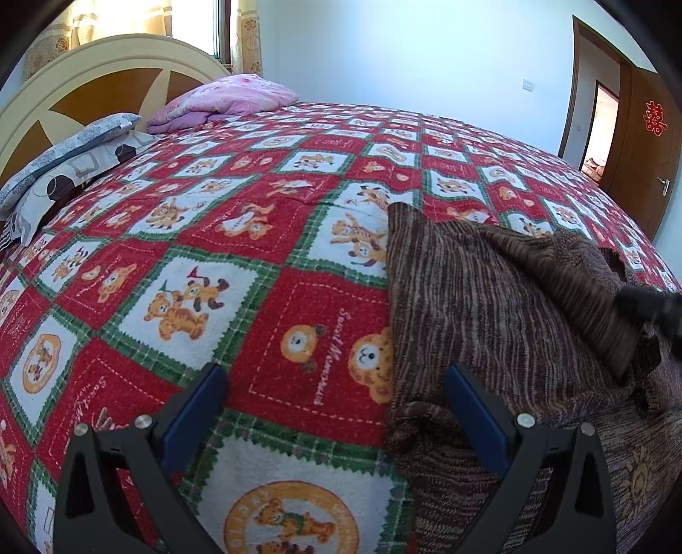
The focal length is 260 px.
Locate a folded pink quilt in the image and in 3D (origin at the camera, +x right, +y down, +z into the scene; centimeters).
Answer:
[225, 99], at (-38.6, -68.8, 69.6)

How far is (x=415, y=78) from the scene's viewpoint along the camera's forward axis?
136.3 centimetres

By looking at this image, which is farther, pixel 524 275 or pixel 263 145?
pixel 263 145

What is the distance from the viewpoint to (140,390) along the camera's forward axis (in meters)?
0.092

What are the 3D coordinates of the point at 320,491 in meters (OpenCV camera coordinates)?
(-0.005, 0.075, 0.076)

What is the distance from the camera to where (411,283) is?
5.87 inches

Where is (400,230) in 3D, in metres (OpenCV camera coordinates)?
(0.050, -0.044, 0.184)

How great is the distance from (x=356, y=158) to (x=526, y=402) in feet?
1.134

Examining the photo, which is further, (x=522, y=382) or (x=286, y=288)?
(x=286, y=288)

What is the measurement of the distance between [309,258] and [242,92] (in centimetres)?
100.2

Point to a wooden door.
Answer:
[643, 149]

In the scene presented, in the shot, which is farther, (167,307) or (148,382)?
(167,307)

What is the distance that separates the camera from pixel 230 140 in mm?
448

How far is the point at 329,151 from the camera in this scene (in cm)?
35.4

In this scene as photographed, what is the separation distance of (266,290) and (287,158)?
260 mm

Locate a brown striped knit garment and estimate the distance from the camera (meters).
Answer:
[481, 298], 0.141 meters

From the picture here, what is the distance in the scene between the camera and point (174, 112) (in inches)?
26.90

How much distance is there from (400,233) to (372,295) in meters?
0.061

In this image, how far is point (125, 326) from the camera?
0.116 metres

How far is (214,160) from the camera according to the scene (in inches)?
13.70
